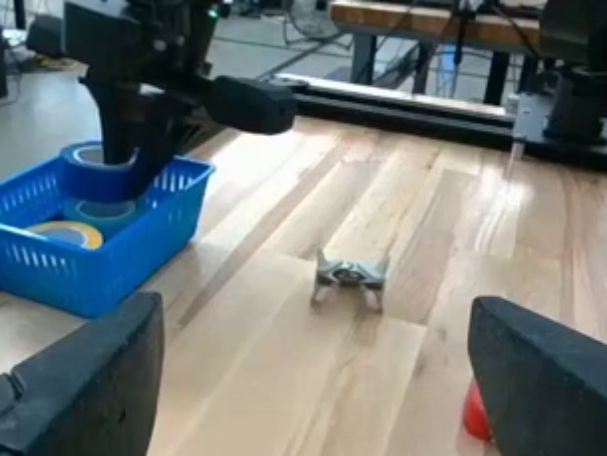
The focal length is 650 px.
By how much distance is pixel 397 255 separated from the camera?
0.48m

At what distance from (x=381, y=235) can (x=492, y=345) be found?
15.88 inches

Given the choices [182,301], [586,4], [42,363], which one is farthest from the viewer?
[586,4]

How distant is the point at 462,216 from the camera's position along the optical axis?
550 millimetres

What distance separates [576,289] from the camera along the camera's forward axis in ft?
1.49

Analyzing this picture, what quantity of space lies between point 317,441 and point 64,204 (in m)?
0.26

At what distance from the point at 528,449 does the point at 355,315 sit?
0.32m

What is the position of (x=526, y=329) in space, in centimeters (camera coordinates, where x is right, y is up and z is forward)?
(3.1, -1.4, 9.3)

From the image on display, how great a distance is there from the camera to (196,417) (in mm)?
317

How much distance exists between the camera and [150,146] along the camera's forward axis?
0.44m

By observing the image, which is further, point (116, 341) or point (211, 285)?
point (211, 285)

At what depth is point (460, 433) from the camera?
0.32 metres

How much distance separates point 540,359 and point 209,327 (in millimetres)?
312

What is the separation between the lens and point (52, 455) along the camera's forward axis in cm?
6.2

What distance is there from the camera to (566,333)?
0.301ft

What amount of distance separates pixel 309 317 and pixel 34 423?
13.41 inches

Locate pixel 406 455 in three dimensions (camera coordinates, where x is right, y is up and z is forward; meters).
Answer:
(0.048, -0.107, 0.307)

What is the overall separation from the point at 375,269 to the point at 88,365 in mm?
368

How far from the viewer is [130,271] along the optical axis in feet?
1.32

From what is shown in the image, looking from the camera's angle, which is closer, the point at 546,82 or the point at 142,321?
the point at 142,321

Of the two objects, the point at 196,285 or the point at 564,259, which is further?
the point at 564,259

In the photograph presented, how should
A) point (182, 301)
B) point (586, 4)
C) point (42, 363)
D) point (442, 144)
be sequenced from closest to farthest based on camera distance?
point (42, 363) → point (182, 301) → point (586, 4) → point (442, 144)

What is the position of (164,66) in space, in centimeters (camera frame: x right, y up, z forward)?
(-9.0, 10.4, 41.1)
